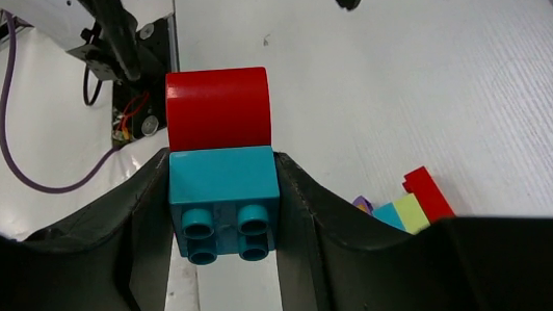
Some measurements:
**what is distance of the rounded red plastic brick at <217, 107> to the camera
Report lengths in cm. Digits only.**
12.6

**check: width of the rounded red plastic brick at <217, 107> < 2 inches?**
yes

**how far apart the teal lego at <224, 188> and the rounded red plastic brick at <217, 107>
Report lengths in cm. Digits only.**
2.5

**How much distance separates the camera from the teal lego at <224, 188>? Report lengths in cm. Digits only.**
11.7

